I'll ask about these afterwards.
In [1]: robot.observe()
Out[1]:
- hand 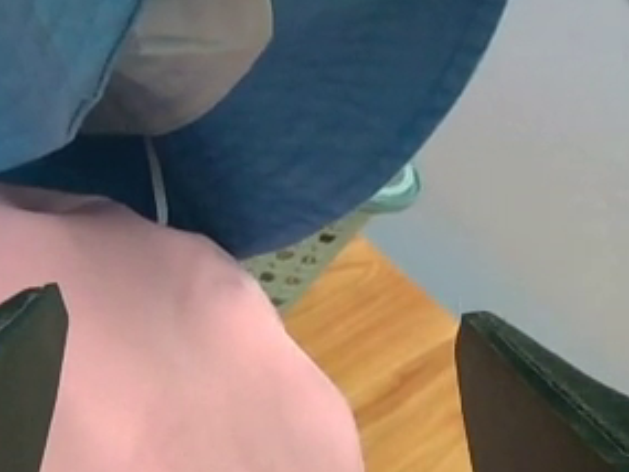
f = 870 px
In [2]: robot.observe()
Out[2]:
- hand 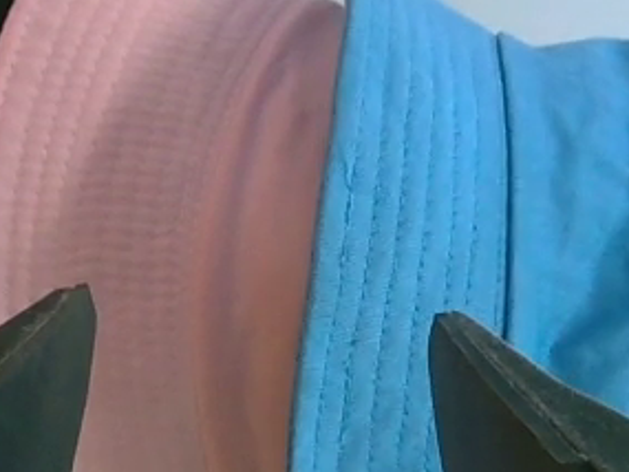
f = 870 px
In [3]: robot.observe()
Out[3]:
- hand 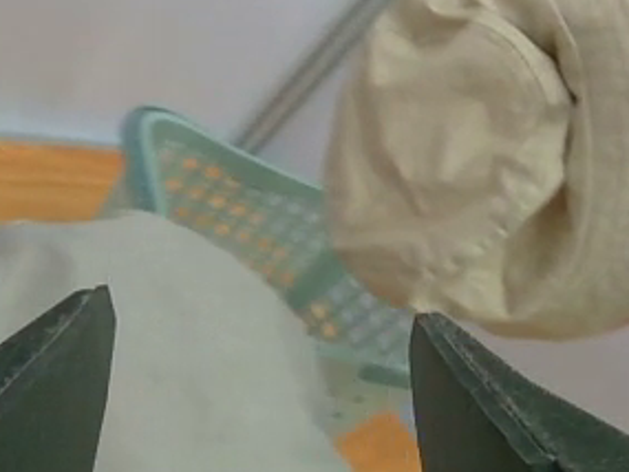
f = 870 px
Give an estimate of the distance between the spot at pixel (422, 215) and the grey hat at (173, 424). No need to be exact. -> about 230 millimetres
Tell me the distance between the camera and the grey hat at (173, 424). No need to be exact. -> about 243 millimetres
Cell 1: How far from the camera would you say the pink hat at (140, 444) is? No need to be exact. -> about 195 millimetres
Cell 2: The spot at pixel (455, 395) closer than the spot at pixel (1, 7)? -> yes
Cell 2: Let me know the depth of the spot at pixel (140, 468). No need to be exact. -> about 217 millimetres
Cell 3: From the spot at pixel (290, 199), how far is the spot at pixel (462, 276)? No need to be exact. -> about 304 millimetres
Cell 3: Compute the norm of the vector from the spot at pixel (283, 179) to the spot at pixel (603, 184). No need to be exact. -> about 349 millimetres
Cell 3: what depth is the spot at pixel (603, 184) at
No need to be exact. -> about 397 millimetres
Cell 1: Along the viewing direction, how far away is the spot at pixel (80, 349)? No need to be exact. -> about 197 millimetres
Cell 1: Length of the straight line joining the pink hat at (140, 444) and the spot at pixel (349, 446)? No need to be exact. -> about 70 millimetres
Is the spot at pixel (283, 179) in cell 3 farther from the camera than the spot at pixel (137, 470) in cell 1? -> yes
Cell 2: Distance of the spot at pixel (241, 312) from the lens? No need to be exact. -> about 204 millimetres
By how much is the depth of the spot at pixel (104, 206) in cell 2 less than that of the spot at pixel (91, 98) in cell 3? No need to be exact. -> 632 millimetres
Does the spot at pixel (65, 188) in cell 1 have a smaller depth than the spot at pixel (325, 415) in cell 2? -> no
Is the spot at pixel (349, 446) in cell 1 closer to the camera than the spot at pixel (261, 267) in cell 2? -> no
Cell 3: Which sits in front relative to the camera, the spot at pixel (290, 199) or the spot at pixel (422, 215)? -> the spot at pixel (422, 215)
